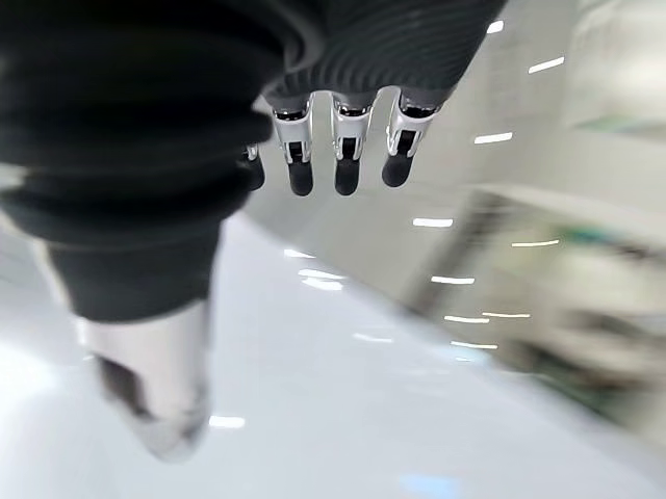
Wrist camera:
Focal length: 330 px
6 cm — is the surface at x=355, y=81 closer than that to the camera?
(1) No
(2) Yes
1
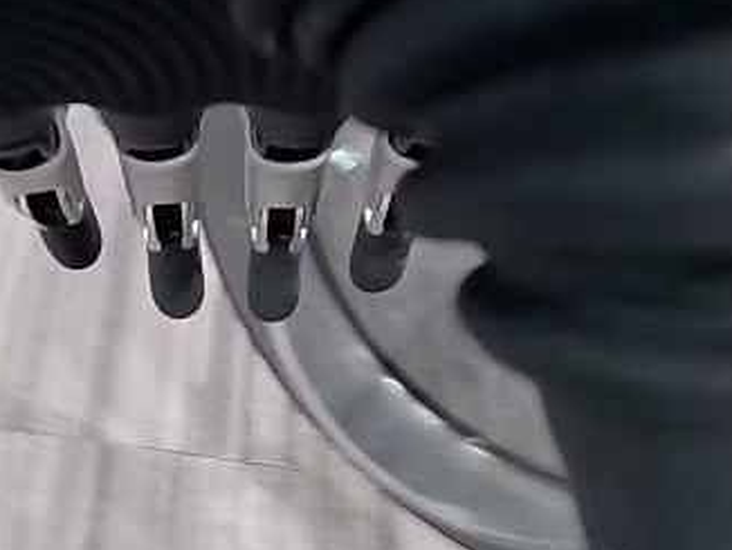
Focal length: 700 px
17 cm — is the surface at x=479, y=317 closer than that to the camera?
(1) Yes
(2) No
1
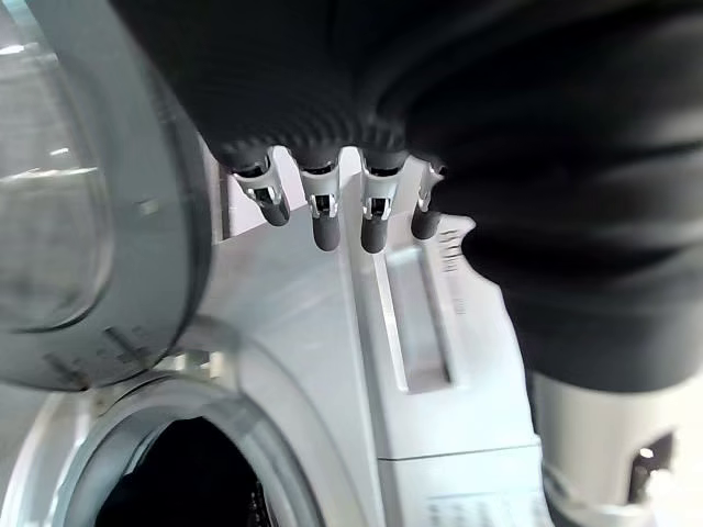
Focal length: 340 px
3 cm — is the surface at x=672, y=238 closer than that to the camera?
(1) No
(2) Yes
1
